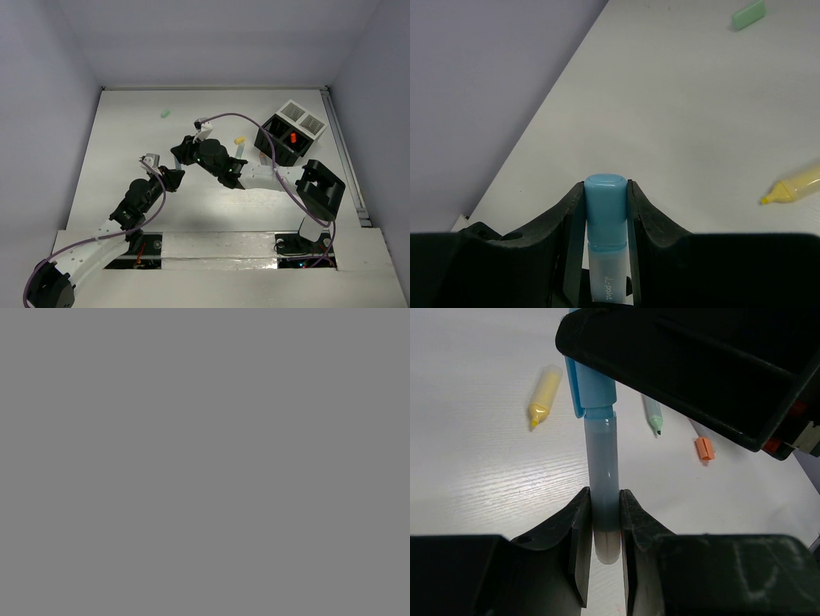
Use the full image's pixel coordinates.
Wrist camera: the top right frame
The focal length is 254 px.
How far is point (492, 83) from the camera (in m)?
0.484
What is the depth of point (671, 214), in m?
0.307
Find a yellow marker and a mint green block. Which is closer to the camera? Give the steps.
Yellow marker: pixel (794, 186), depth: about 24.1 cm
Mint green block: pixel (748, 14), depth: about 34.3 cm
Depths: 24.1 < 34.3
Closer: yellow marker
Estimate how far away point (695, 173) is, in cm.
31.0
